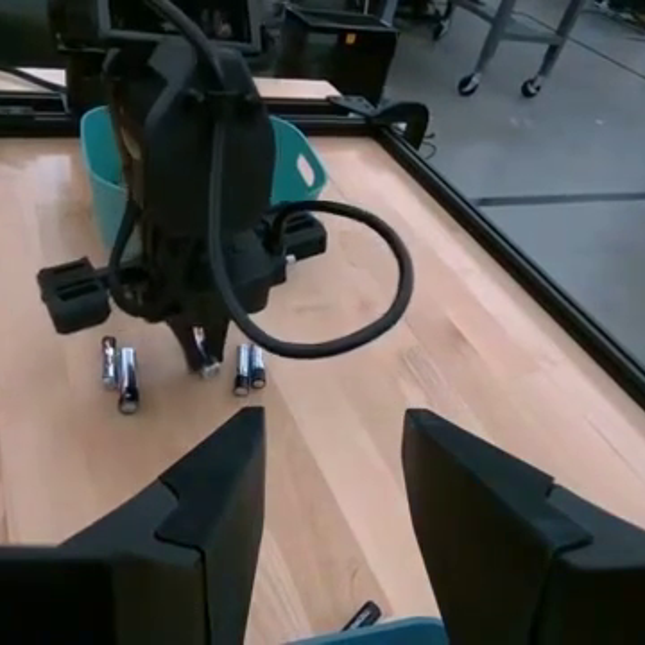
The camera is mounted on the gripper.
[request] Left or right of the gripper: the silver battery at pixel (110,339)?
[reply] left
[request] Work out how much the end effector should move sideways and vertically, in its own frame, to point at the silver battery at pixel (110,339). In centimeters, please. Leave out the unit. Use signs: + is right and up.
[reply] [-13.7, -10.0]
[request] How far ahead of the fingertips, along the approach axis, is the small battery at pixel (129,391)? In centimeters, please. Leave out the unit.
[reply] 24.9
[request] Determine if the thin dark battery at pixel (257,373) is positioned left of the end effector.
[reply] Yes
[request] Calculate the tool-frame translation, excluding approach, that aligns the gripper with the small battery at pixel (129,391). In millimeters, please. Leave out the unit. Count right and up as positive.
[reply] [-114, -120]
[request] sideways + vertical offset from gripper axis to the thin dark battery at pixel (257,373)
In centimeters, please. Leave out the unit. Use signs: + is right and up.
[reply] [-3.1, -12.4]
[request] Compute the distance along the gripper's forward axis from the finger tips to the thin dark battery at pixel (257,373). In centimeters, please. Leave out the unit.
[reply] 28.6
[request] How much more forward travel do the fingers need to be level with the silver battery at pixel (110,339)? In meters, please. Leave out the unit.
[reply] 0.291
